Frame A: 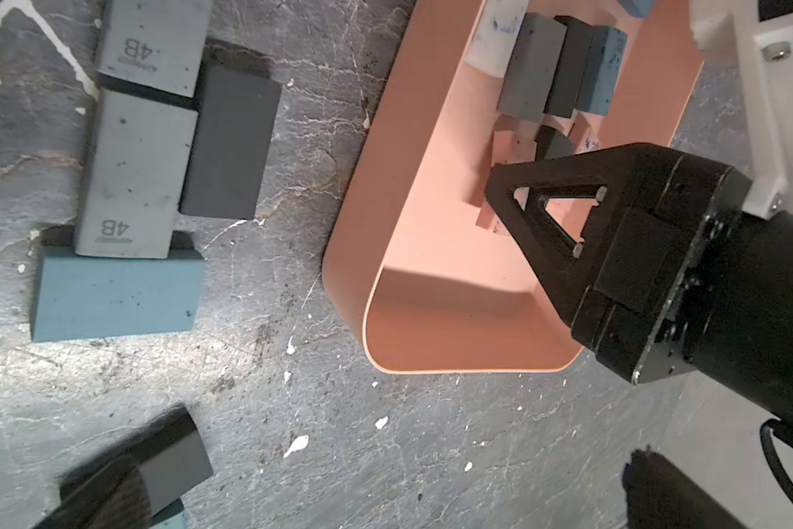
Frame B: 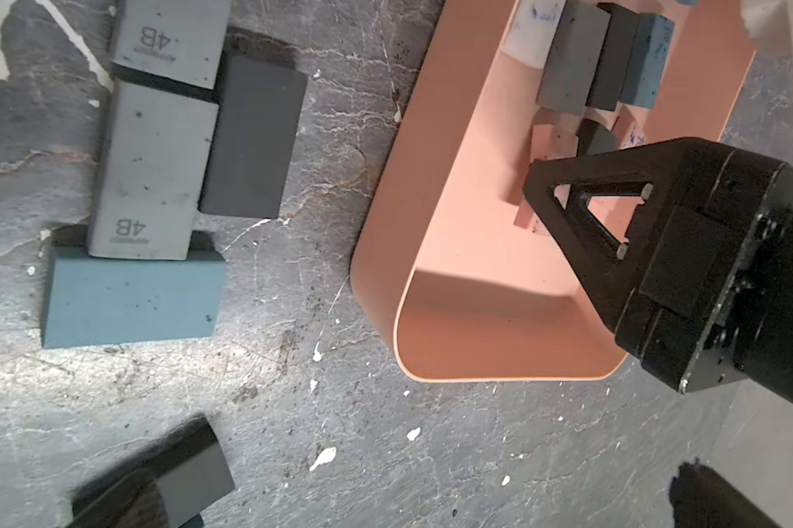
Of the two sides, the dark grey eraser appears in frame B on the left.
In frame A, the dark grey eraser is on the left.
